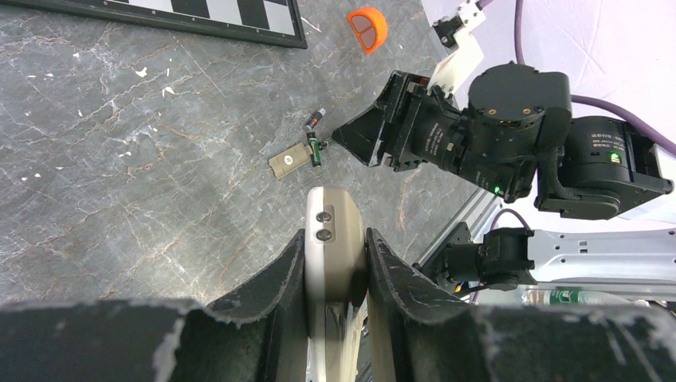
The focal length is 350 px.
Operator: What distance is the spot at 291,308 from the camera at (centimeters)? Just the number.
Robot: 7.9
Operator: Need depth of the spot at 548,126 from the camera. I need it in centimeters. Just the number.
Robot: 24.6
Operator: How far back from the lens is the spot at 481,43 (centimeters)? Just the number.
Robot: 70.1
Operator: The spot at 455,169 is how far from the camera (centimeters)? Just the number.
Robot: 32.9
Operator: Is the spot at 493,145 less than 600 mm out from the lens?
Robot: yes
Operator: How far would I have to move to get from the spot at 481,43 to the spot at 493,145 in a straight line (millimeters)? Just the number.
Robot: 540
